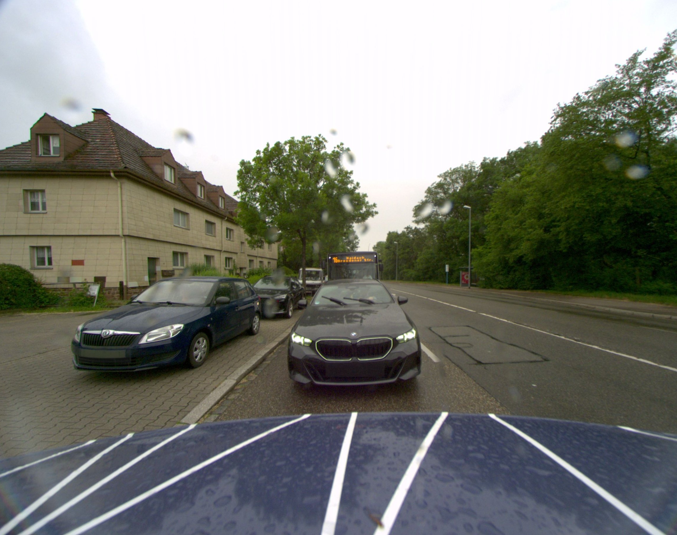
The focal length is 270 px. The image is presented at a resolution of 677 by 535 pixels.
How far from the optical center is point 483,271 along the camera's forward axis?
31.2m

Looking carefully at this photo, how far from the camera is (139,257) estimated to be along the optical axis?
1449cm

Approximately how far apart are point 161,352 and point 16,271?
44.5 ft

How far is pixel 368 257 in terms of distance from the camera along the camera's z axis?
12.9m

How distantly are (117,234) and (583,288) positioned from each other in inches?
1181

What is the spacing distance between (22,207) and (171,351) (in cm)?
1623

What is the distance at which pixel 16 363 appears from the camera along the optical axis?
519 centimetres

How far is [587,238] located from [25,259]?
103ft

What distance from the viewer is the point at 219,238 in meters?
22.9

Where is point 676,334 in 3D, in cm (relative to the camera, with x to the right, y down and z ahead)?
(911, 181, 653)

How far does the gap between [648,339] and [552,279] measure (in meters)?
20.2

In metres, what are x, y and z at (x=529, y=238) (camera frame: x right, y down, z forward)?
(16.05, -2.40, 21.40)

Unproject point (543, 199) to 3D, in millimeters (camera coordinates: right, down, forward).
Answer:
(17238, -5674, 21537)

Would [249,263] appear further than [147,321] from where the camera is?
Yes

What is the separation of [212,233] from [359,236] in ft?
79.4

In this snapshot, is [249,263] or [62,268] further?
[249,263]

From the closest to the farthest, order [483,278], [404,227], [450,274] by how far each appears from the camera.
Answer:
[483,278], [450,274], [404,227]

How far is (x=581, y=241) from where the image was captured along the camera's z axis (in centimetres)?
1737

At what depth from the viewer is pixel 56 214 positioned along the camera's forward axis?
13595 millimetres

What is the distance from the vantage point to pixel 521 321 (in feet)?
27.9

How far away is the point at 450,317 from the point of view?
9.64 m

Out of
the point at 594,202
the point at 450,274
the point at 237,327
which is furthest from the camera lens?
the point at 450,274

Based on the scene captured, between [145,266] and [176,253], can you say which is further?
[176,253]
